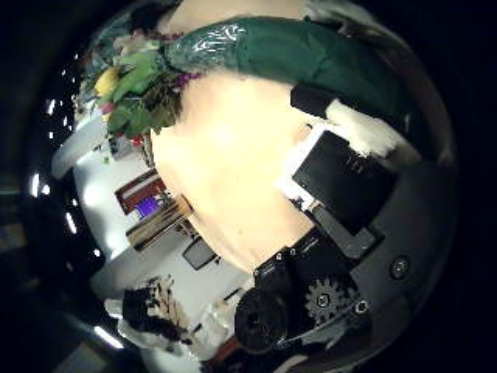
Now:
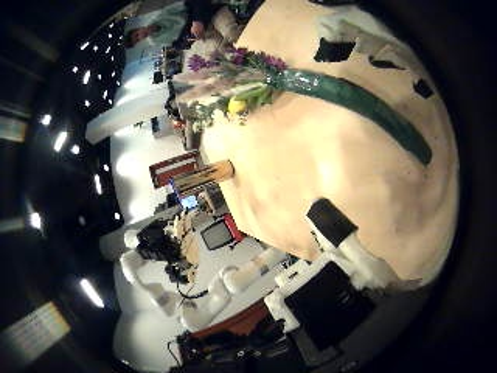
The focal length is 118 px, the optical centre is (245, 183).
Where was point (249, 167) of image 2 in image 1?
[205, 210]
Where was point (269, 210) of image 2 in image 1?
[241, 252]
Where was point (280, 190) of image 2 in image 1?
[246, 242]
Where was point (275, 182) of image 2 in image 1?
[239, 233]
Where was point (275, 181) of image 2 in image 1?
[238, 232]
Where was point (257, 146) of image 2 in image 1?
[206, 192]
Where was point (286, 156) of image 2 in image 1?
[245, 213]
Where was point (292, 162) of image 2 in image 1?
[254, 222]
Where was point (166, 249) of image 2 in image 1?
[150, 319]
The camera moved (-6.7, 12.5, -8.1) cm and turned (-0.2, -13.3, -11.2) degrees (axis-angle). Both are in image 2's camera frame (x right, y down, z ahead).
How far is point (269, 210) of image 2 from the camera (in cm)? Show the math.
Match in image 1: (241, 252)
Lens distortion: too large to triangulate
Estimated depth ≈ 43.0 cm
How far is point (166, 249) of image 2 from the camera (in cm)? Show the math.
Match in image 1: (150, 319)
Lens distortion: too large to triangulate
Estimated depth ≈ 25.5 cm
